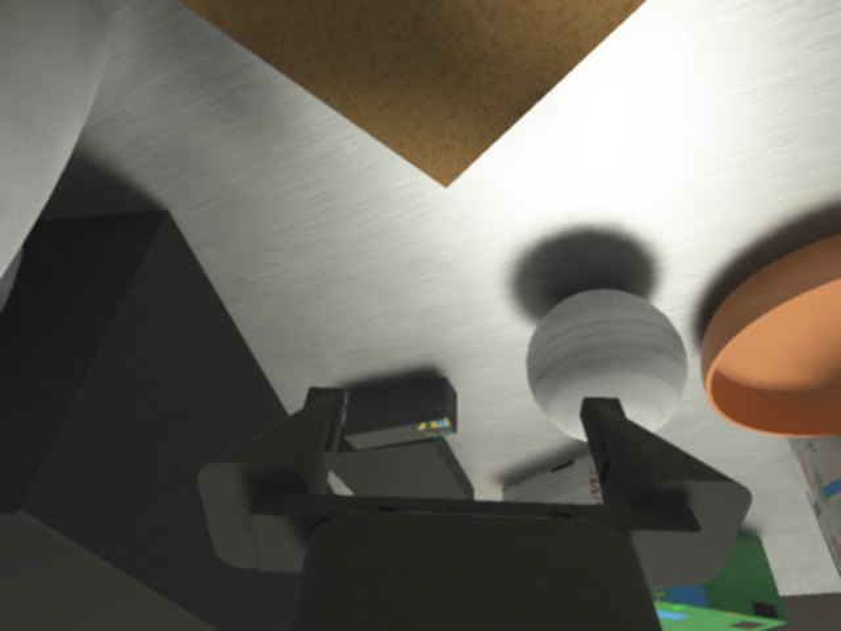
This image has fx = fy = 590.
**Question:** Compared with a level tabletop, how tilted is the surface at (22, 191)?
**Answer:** 88°

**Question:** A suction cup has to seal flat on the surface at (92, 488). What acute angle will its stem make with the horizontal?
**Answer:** 0°

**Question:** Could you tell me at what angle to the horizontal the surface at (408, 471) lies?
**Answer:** 0°

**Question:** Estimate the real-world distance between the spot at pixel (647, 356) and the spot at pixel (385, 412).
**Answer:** 12.9 cm

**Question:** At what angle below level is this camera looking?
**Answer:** 40°

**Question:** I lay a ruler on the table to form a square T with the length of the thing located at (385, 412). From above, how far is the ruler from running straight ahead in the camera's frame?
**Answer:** 23°

